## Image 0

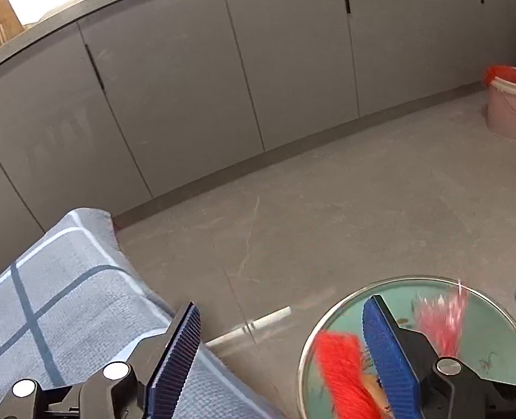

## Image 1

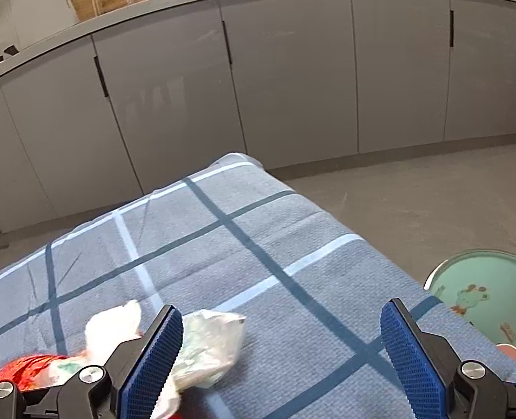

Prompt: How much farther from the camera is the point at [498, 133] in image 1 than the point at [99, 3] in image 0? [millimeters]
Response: 537 millimeters

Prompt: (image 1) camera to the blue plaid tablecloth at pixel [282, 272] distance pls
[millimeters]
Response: 290 millimeters

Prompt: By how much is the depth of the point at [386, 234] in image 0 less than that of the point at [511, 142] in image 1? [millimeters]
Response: 411 millimeters

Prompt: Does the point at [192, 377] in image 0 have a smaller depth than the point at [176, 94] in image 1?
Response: yes

